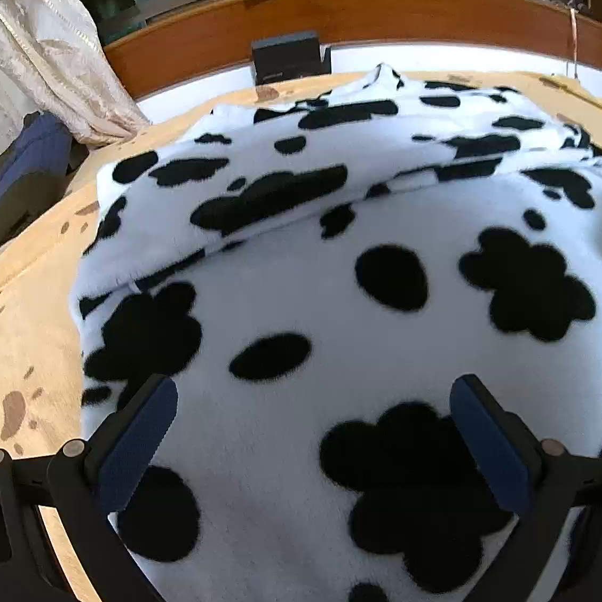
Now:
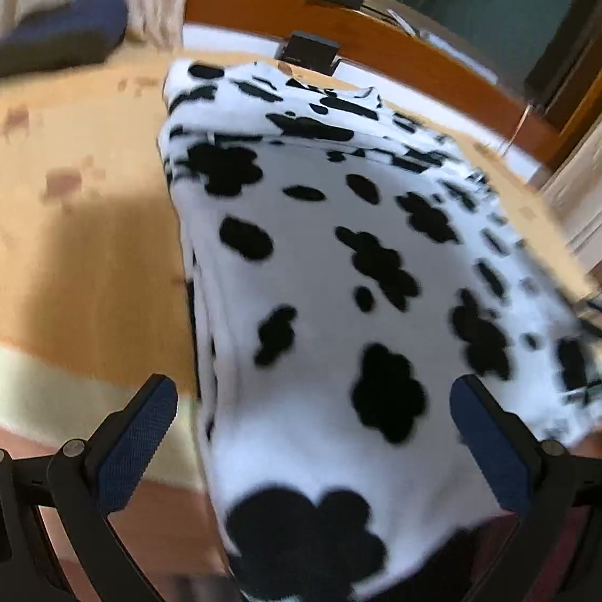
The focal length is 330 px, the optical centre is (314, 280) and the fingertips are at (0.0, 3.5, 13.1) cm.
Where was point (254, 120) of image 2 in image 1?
[176, 233]
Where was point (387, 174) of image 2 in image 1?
[438, 207]
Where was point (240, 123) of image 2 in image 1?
[155, 250]
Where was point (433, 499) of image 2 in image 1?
out of view
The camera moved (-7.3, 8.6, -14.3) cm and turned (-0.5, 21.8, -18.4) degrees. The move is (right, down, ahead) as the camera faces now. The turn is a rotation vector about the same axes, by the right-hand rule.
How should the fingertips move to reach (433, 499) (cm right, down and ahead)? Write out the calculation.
Same point in image 1: out of view, so can't triangulate
Estimated depth ~ 13.2 cm
Right of the camera ~ 6.0 cm
Down from the camera ~ 11.1 cm
From the fingertips = (right, down, depth) - fingertips = (6.0, 11.1, 13.2) - (0.0, 3.5, 13.1) = (6.0, 7.6, 0.1) cm
Between the fingers? no
